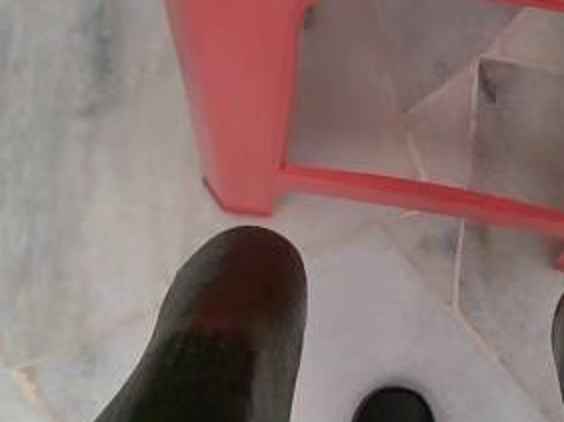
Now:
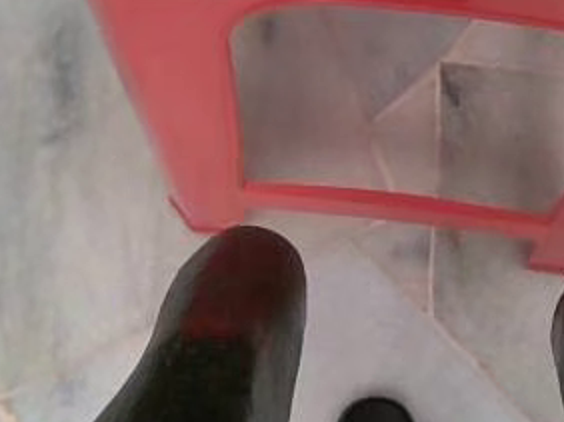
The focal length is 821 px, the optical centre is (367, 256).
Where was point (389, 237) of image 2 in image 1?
[417, 228]
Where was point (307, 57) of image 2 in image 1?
[346, 44]
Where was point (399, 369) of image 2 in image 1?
[420, 359]
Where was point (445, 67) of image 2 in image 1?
[484, 63]
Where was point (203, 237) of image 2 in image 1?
[230, 220]
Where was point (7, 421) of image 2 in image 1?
[28, 388]
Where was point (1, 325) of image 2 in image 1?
[27, 293]
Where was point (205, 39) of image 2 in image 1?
[279, 15]
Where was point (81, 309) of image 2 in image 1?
[107, 282]
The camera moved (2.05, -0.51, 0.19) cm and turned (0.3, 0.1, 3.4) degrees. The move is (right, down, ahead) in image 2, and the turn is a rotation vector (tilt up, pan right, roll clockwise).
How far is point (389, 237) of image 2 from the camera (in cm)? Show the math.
Match in image 1: (417, 228)
Lens distortion: small
With the camera's turn undone = (417, 228) rotated by (-0.3, -0.1, -3.4) degrees = (414, 229)
Parallax in x = 414 - 389 = 25 px
Pixels from centre = 414 - 367 = 47 px
Depth = (focal length * move right - pixels from centre * move ahead) / parallax = (821 * 2.05 - 47 * 0.19) / 25 = (1683.05 - 8.93) / 25 = 1674.12 / 25 = 67.0 cm
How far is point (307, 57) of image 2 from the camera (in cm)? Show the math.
Match in image 1: (346, 44)
Lens distortion: small
With the camera's turn undone = (346, 44) rotated by (-0.3, -0.1, -3.4) degrees = (332, 50)
Parallax in x = 332 - 307 = 25 px
Pixels from centre = 332 - 367 = -35 px
Depth = (focal length * move right - pixels from centre * move ahead) / parallax = (821 * 2.05 - (-35) * 0.19) / 25 = (1683.05 - (-6.65)) / 25 = 1689.7 / 25 = 67.6 cm
